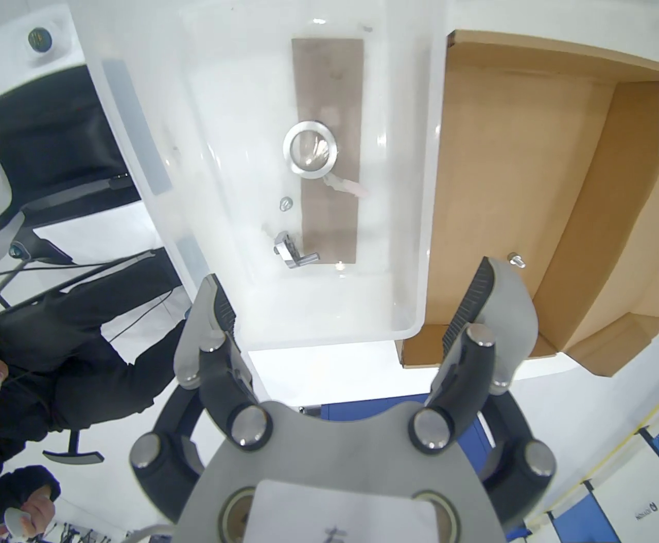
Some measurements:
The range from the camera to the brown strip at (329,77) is 21 centimetres.
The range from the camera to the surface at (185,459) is 7 centimetres.
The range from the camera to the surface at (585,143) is 24 centimetres.
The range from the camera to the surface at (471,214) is 27 centimetres.
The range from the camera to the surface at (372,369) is 41 centimetres.
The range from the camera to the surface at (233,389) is 7 centimetres.
